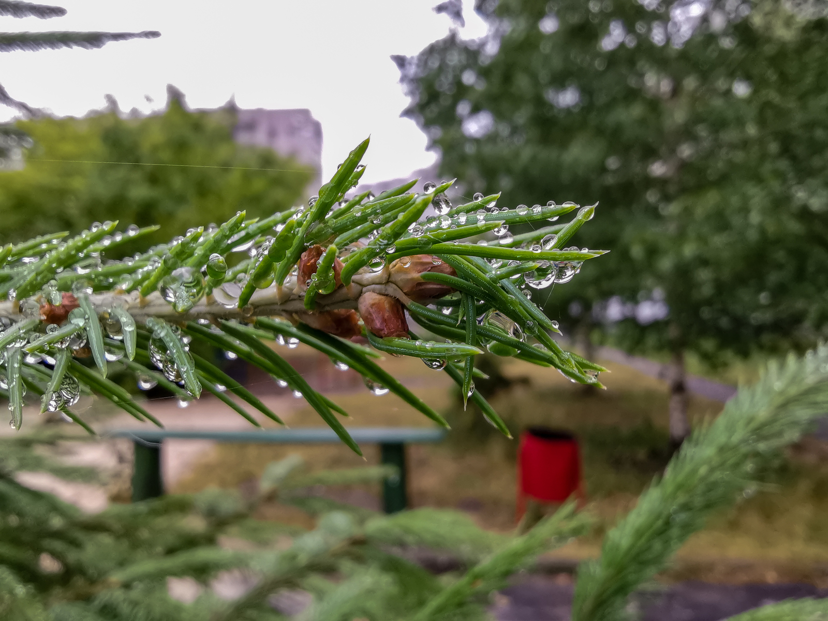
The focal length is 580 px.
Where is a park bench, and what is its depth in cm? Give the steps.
Pixel: (305, 434)
Opposite edges: (106, 434), (444, 434)
Apparent size = 444 - 106 = 338 px
True size ≈ 182.8 cm
Depth = focal length × true size / apparent size = 580 × 182.8 / 338 = 313.7 cm
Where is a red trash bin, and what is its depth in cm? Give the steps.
Pixel: (547, 467)
Opposite edges: (519, 519), (553, 430)
Apparent size = √((553 - 519)² + (519 - 430)²) = 95 px
True size ≈ 61.2 cm
Depth = focal length × true size / apparent size = 580 × 61.2 / 95 = 373.6 cm
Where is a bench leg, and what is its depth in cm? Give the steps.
Pixel: (397, 482)
Opposite edges: (393, 443), (395, 513)
Apparent size = √((395 - 393)² + (513 - 443)²) = 70 px
True size ≈ 39.4 cm
Depth = focal length × true size / apparent size = 580 × 39.4 / 70 = 326.5 cm
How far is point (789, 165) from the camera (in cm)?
303.8
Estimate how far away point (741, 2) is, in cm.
309.7
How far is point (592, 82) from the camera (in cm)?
344.0
